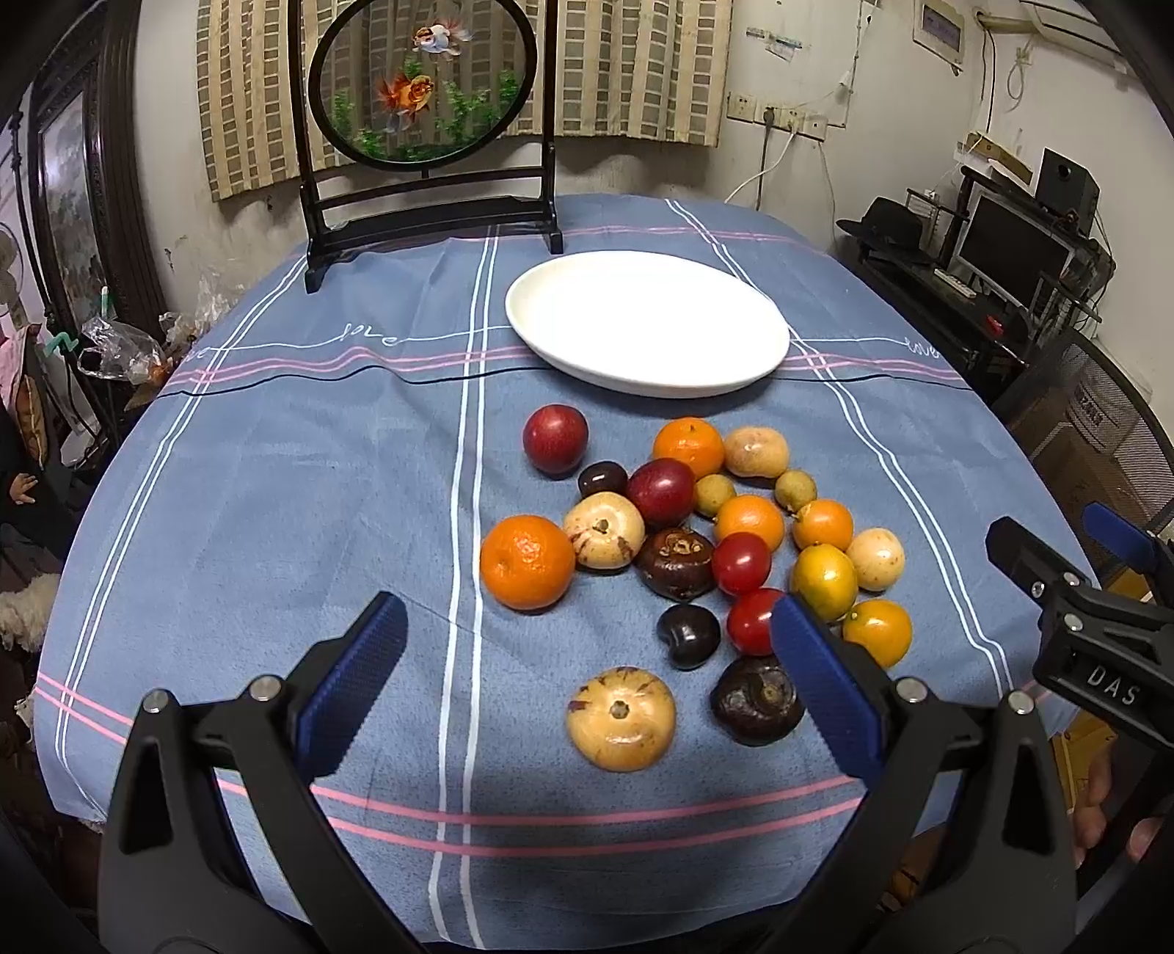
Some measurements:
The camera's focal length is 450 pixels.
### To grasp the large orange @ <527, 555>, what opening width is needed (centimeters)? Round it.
It measures about 5 cm.

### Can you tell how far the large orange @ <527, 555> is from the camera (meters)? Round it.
That's 0.20 m.

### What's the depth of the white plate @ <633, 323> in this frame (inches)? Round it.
It's about 16 in away.

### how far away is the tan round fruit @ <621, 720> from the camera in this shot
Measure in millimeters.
158 mm.

